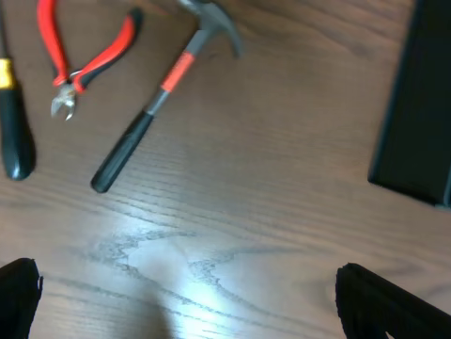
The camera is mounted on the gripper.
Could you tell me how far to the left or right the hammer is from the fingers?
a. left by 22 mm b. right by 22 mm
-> b
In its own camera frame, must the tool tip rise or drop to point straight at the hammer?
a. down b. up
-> b
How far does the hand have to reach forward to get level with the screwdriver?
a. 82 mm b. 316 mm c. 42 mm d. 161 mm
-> d
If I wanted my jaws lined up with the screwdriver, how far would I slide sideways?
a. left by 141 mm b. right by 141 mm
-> a
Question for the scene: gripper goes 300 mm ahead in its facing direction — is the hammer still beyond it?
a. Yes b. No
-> b
